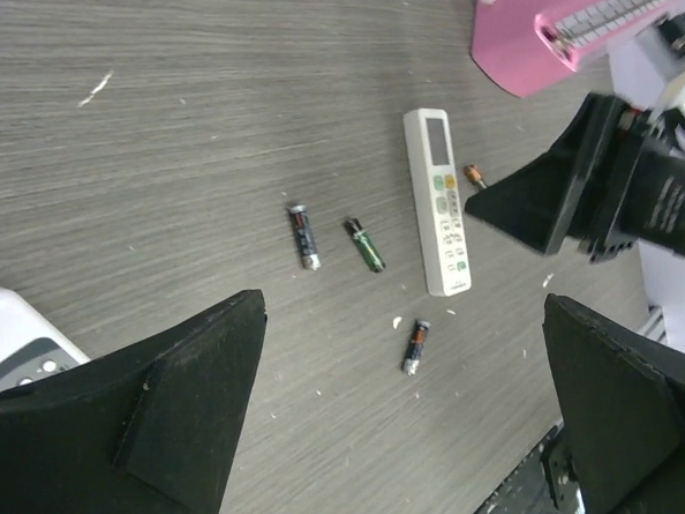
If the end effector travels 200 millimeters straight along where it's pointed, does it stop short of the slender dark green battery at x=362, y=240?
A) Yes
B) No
B
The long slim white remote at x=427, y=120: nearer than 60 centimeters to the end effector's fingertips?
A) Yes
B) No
A
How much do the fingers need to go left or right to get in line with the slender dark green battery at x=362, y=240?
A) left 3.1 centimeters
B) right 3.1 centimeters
A
